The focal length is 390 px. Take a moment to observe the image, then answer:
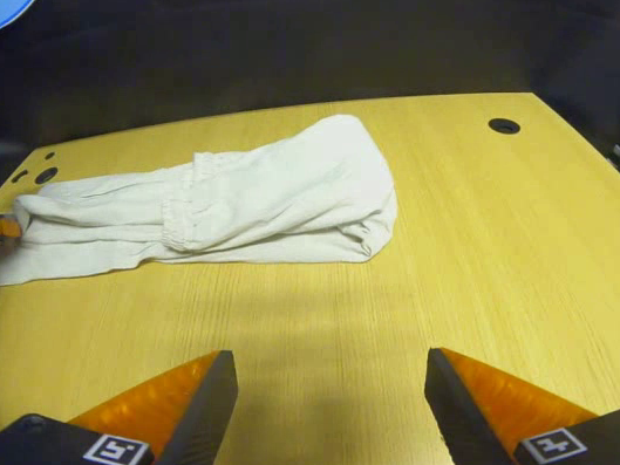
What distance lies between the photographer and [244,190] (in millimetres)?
475

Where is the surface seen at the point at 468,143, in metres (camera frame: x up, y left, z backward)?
(0.158, -0.254, -0.549)

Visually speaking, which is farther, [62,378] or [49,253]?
[49,253]

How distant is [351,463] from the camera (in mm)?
254

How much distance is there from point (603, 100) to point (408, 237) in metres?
0.628

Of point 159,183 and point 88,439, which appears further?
point 159,183

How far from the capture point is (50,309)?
15.55 inches

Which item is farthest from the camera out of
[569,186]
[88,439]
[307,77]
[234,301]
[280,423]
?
[307,77]

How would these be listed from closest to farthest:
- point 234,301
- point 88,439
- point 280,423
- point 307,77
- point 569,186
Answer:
1. point 88,439
2. point 280,423
3. point 234,301
4. point 569,186
5. point 307,77

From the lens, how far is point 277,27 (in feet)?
1.649

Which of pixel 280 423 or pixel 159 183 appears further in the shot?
pixel 159 183

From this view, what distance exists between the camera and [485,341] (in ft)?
1.045

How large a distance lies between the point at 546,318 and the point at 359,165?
0.301 m

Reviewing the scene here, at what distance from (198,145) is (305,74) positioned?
23.2cm

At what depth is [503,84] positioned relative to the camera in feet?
2.046

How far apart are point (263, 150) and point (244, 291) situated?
25.9 cm

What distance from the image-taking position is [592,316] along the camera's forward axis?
307mm

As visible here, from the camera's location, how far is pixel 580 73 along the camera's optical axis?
1.847 ft

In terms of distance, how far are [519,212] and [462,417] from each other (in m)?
0.408

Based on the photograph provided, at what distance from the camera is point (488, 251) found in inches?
15.60

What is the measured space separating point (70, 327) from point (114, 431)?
1.233 ft

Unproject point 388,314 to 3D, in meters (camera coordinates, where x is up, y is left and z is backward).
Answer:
(-0.093, -0.077, -0.360)

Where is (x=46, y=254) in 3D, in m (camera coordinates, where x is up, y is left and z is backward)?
(-0.048, 0.393, -0.463)
